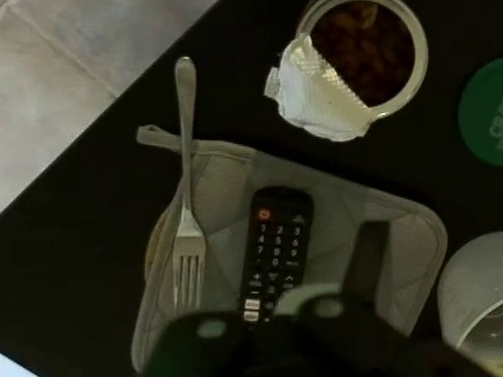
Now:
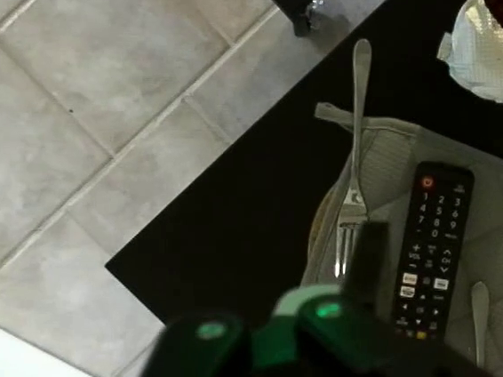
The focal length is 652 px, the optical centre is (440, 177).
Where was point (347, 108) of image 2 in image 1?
[174, 131]
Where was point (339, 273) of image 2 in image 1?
[177, 302]
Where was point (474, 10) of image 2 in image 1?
[299, 51]
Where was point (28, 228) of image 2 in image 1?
out of view
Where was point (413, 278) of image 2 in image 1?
[256, 304]
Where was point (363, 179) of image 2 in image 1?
[197, 205]
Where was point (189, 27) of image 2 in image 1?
out of view
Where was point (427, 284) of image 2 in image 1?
[270, 308]
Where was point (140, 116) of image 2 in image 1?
out of view
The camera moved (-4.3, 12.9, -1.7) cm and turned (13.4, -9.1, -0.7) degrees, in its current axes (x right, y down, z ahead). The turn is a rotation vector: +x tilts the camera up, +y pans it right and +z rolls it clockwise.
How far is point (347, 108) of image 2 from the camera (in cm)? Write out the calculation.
Same point in image 1: (174, 131)
Lens distortion: small
Corrected for the turn = (174, 131) rotated by (-13.4, 9.1, 0.7) degrees = (286, 281)
Disparity in y = 281 − 108 = 173 px
Pixels from centre = 281 − 177 = 104 px
Depth = (focal length × move down − pixels from centre × move ahead) / disparity = (652 × 12.9 − 104 × (-1.7)) / 173 = (8410.8 − (-176.8)) / 173 = 8587.6 / 173 = 49.6 cm
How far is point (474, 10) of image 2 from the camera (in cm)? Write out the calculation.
Same point in image 1: (299, 51)
Lens distortion: small
Corrected for the turn = (299, 51) rotated by (-13.4, 9.1, 0.7) degrees = (407, 205)
Disparity in y = 205 − 10 = 195 px
Pixels from centre = 205 − 177 = 28 px
Depth = (focal length × move down − pixels from centre × move ahead) / disparity = (652 × 12.9 − 28 × (-1.7)) / 195 = (8410.8 − (-47.6)) / 195 = 8458.4 / 195 = 43.4 cm
